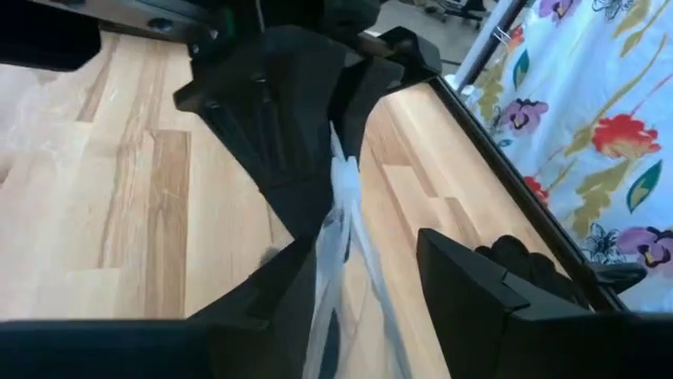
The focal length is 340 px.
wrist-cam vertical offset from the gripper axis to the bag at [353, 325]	down by 0.141 m
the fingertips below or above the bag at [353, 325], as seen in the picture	above
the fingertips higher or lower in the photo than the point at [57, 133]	lower
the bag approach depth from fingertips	0.121 m
